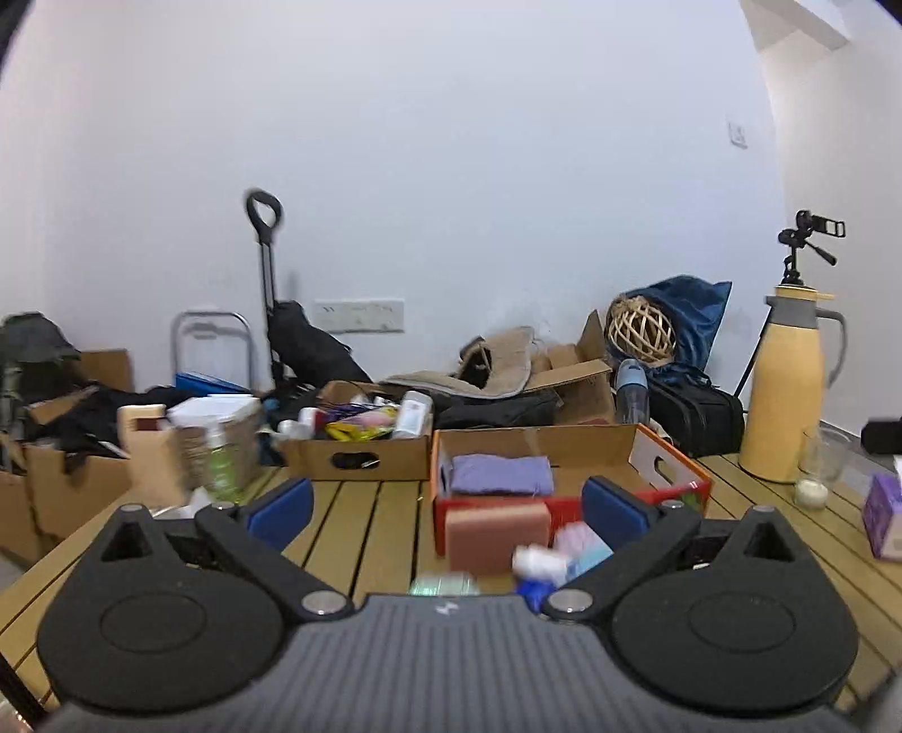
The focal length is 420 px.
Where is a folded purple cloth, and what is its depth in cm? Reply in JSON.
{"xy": [501, 475], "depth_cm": 55.1}
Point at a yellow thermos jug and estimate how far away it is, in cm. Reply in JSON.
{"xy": [783, 388], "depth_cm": 48.4}
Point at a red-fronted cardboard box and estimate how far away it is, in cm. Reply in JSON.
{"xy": [666, 451], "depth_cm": 51.8}
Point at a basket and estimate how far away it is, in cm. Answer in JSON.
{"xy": [244, 436], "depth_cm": 55.8}
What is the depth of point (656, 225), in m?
1.10
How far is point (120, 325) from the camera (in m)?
1.10
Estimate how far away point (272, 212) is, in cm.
96.6
